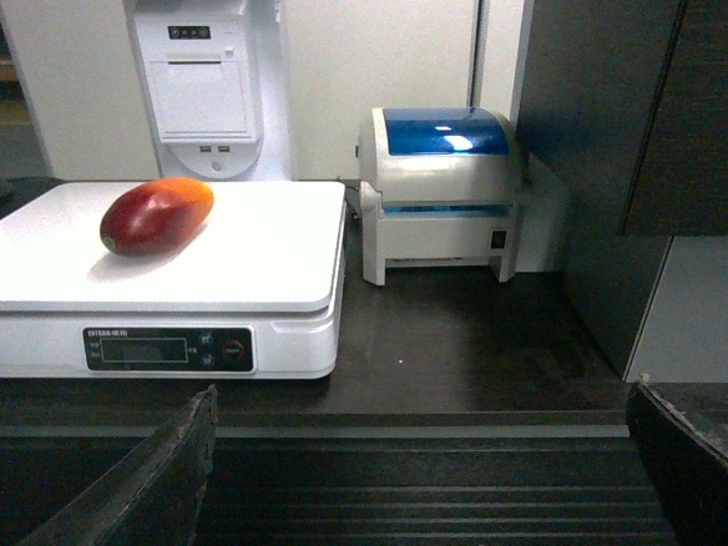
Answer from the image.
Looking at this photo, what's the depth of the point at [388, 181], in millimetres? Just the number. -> 506
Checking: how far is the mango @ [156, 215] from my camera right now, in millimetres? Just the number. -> 407
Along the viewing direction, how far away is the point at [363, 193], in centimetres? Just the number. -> 51.9
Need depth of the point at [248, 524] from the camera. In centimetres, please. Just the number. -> 44.2
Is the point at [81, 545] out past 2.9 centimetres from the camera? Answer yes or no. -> yes
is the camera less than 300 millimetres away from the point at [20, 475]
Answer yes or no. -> no
